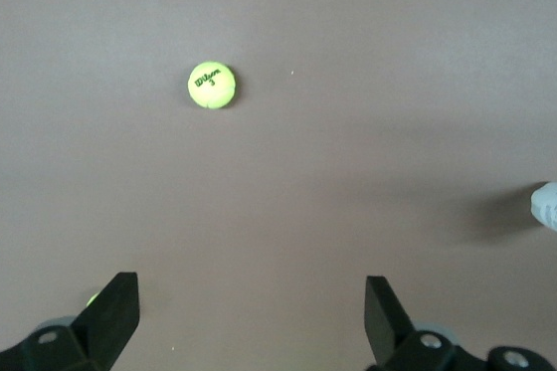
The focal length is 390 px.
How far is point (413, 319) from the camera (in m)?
0.665
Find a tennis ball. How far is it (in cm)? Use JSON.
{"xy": [212, 83], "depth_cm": 54.4}
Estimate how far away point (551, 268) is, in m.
0.645
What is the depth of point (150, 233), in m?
0.649
